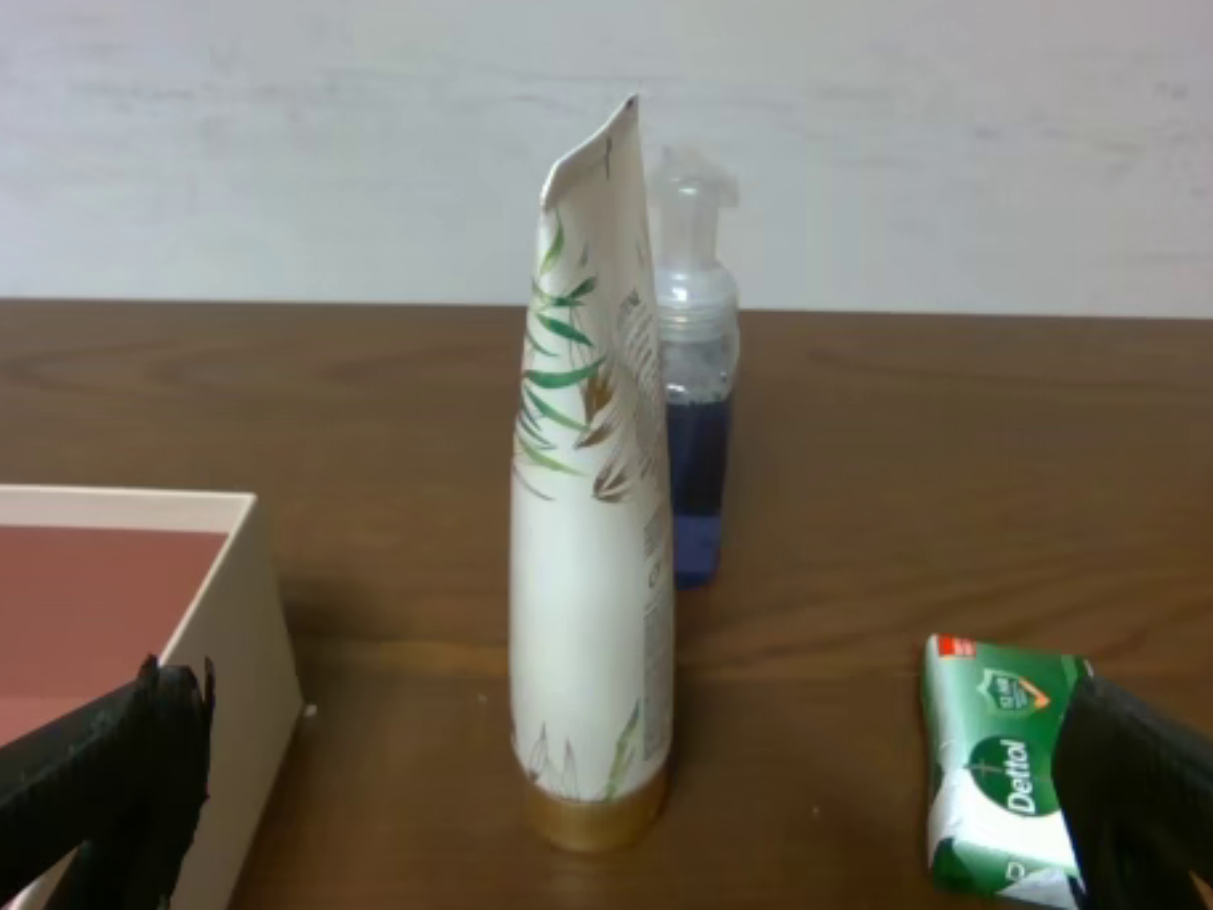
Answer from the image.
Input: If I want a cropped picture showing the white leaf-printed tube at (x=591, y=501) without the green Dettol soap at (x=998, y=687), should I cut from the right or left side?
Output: Right.
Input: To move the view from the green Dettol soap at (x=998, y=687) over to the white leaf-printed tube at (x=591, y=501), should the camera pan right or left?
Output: Left.
